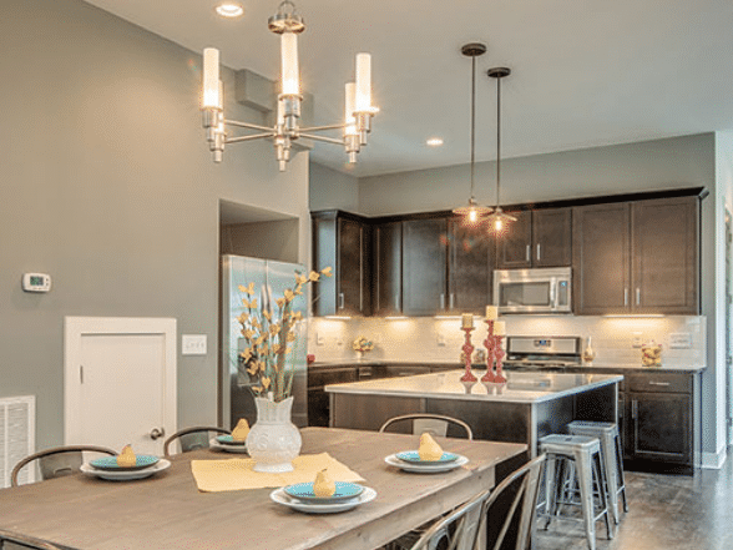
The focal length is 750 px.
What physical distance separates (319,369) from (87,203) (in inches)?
130

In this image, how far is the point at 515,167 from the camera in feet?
25.7

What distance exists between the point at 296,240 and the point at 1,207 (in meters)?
2.52

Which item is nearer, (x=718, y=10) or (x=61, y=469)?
(x=61, y=469)

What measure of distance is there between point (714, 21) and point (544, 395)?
7.76ft

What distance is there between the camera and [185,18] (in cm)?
427

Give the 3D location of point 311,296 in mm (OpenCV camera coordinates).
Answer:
(-548, 213, 7305)

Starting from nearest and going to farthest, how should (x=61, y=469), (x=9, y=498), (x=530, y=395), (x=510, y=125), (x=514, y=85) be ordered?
(x=9, y=498) → (x=61, y=469) → (x=530, y=395) → (x=514, y=85) → (x=510, y=125)

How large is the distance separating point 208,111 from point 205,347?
7.60ft

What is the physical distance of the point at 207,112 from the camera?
2.72 metres

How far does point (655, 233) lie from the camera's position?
22.3 feet

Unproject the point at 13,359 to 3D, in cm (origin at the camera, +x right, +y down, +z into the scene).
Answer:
(-173, 42, 357)

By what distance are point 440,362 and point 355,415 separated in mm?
3769

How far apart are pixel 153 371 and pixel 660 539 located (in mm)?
3145

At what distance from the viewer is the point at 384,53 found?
484 centimetres

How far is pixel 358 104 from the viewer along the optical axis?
2584mm

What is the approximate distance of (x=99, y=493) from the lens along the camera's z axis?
6.89ft

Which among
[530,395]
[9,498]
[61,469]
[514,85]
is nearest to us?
[9,498]

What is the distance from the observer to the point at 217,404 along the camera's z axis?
490 cm

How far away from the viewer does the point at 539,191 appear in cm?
767

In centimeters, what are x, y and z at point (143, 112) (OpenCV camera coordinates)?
(-131, -94, 438)

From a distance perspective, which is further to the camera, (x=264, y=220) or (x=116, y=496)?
(x=264, y=220)

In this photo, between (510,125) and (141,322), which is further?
(510,125)
